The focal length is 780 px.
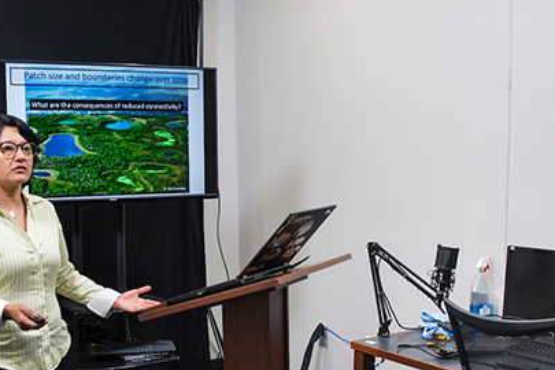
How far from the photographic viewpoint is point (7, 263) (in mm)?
2457

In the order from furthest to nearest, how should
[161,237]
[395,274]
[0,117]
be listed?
1. [161,237]
2. [395,274]
3. [0,117]

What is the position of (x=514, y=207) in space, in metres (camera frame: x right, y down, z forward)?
(1.00, 0.10, 3.28)

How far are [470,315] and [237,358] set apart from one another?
2.36ft

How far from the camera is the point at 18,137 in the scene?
2.60m

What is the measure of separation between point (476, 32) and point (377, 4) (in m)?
0.69

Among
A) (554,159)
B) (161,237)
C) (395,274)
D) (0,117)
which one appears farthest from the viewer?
(161,237)

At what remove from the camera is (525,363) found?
2494 millimetres

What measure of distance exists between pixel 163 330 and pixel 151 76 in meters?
1.58

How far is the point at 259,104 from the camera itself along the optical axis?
4.92 meters

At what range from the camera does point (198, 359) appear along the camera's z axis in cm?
474

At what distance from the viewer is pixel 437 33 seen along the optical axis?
12.0 feet

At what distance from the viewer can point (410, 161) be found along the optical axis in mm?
3810

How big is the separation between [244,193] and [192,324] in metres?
0.91

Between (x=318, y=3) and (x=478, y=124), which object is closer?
(x=478, y=124)

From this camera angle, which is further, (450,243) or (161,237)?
(161,237)

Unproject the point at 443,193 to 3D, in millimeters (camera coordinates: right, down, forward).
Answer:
(769, 45, 3627)

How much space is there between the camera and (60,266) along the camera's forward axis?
2.71 metres

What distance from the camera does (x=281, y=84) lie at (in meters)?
4.72

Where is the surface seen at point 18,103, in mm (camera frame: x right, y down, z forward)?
(-1231, -381, 3752)

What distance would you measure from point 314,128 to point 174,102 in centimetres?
82

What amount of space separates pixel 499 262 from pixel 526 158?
1.51 feet
